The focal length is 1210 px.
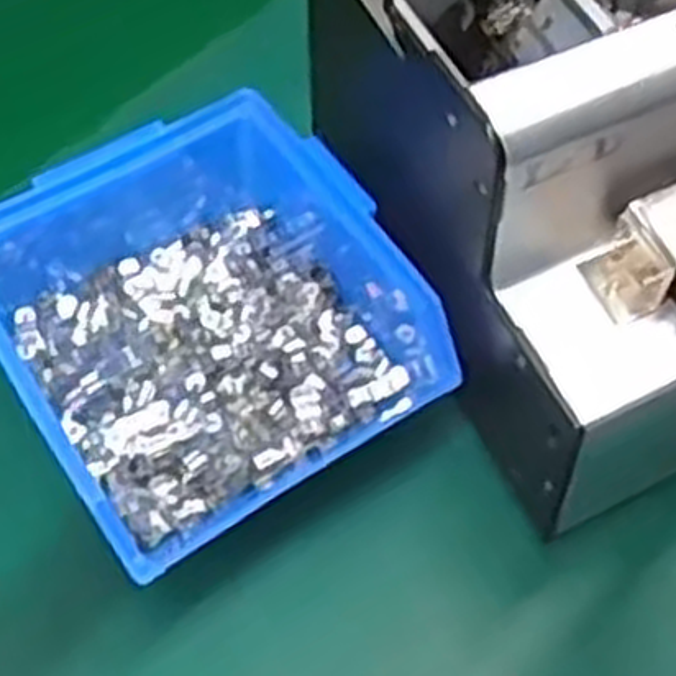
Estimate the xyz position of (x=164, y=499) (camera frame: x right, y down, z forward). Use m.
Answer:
(-0.055, 0.051, 0.400)

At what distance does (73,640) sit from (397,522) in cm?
11.0

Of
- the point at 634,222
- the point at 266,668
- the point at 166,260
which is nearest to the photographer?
the point at 634,222

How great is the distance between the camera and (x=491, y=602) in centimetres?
40.7

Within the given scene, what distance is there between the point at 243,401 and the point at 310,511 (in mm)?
45

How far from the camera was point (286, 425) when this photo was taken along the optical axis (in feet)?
1.355

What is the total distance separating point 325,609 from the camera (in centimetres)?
40.8

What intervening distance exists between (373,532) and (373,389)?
0.048 m

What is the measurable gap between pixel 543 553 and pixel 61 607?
157mm

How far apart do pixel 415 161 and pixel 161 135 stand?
10.5cm

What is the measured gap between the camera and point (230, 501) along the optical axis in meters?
0.398

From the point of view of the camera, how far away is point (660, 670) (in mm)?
391

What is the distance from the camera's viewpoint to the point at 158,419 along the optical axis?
1.370 feet

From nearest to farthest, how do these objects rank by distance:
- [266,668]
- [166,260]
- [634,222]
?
[634,222] < [266,668] < [166,260]

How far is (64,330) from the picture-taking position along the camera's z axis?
1.445 feet

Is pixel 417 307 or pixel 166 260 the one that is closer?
pixel 417 307

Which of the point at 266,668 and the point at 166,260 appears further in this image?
the point at 166,260

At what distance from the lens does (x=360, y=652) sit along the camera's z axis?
400mm

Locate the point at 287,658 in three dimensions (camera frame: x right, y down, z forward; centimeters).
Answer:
(-1.5, 10.0, 39.8)

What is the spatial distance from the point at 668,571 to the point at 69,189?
239 mm

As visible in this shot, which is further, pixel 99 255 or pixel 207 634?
pixel 99 255

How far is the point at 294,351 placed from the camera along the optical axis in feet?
1.418

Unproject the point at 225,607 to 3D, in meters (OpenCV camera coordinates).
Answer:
(-0.036, 0.086, 0.407)
